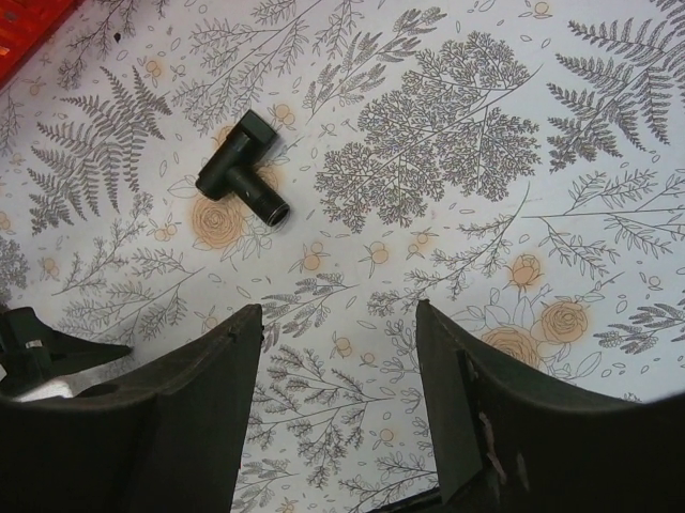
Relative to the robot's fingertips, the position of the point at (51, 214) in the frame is higher.
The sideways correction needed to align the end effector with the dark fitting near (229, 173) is 7.4 centimetres to the left.
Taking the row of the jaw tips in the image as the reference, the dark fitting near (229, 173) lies above it.
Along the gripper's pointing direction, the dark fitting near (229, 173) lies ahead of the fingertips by 14.2 centimetres.
